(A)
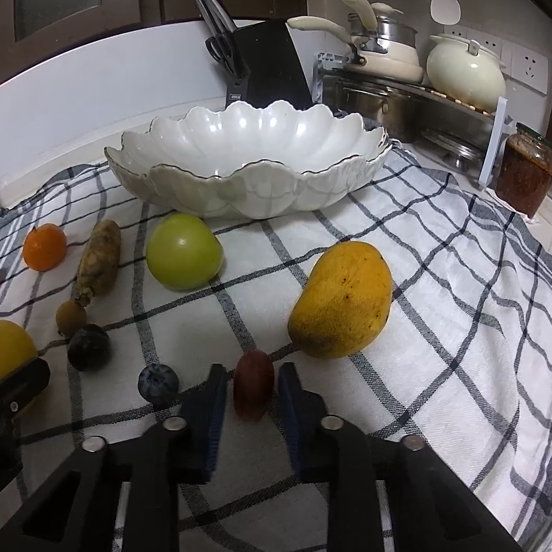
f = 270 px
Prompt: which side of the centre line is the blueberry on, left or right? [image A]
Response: left

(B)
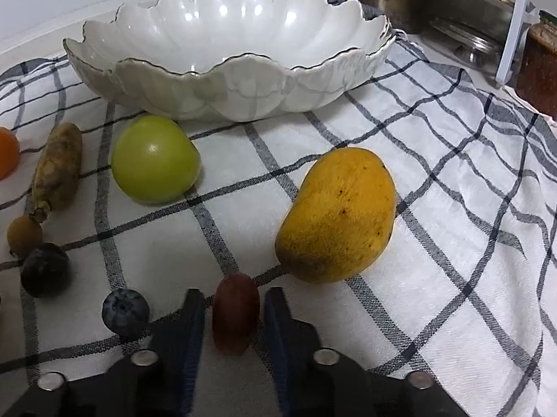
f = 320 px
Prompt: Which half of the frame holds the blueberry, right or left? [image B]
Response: left

